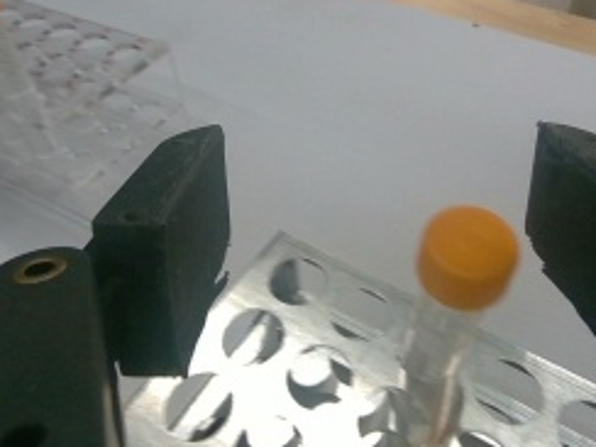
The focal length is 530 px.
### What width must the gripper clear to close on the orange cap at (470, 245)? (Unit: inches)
0.8 in.

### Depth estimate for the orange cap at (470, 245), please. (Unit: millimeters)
112 mm.

